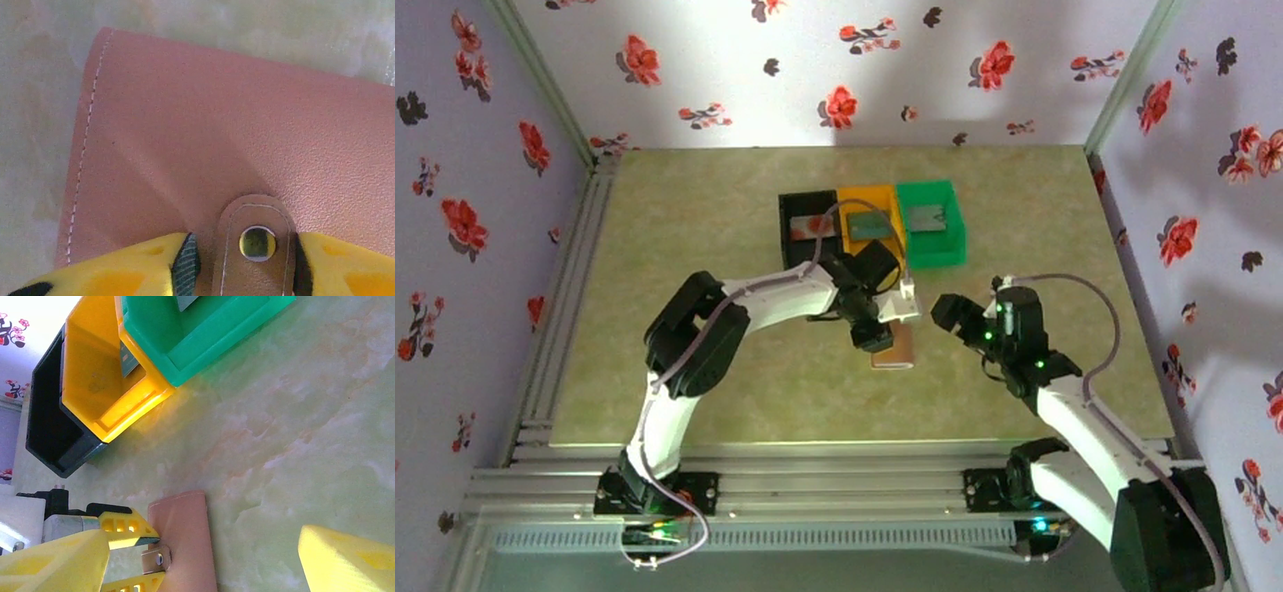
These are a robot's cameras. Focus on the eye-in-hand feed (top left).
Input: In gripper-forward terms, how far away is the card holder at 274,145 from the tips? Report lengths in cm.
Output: 0.6 cm
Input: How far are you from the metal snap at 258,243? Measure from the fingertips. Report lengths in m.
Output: 0.010 m
